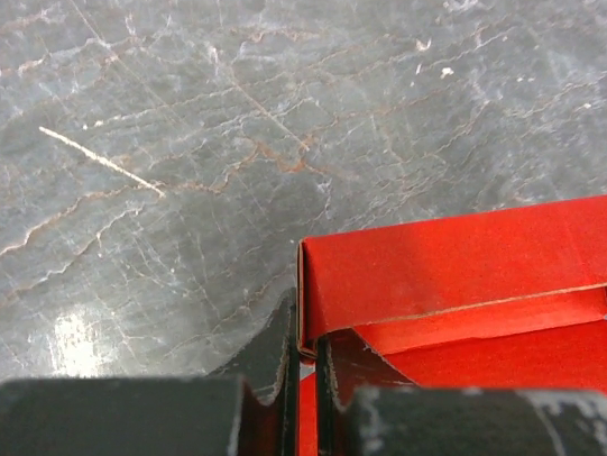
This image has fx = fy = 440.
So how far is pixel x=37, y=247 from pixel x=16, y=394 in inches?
8.6 in

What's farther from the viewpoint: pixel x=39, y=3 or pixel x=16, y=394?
pixel x=39, y=3

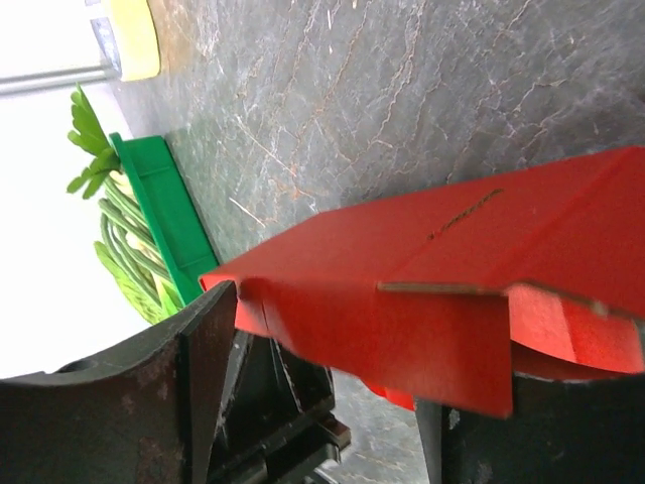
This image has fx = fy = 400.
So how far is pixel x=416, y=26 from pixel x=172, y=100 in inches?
13.7 in

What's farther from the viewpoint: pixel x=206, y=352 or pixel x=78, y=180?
pixel x=78, y=180

